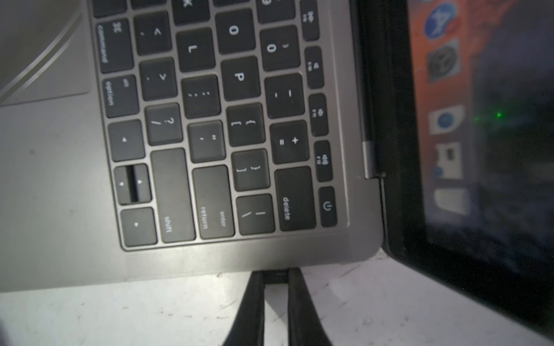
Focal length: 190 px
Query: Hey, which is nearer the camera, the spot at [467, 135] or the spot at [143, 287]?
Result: Pretty sure it's the spot at [467, 135].
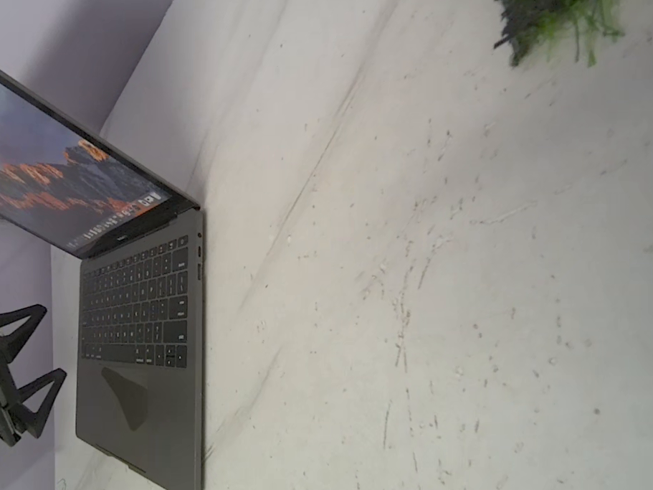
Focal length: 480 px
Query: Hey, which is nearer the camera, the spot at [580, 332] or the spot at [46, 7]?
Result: Pretty sure it's the spot at [580, 332].
